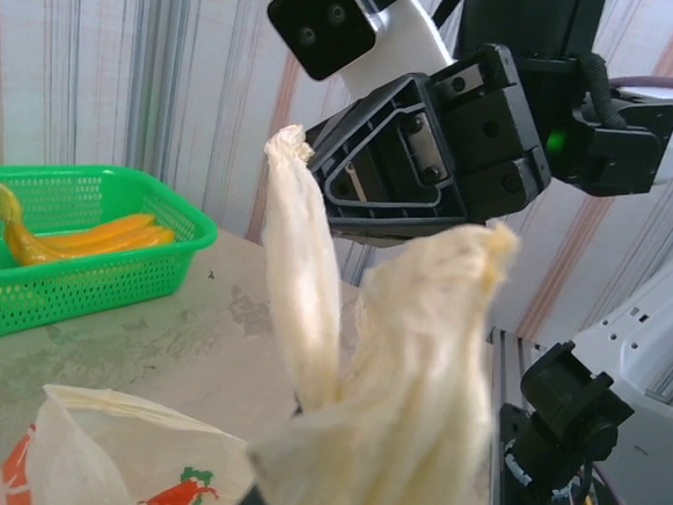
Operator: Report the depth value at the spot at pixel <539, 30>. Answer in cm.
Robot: Approx. 21.3 cm
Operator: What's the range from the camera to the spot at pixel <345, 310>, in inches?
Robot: Approx. 27.6 in
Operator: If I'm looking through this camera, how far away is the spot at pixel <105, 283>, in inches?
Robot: Approx. 19.6 in
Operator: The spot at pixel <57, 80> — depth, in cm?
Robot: Approx. 66.3 cm
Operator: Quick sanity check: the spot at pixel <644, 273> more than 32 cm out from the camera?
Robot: Yes
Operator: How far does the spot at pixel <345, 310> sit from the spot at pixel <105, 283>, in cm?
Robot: Approx. 34.4 cm
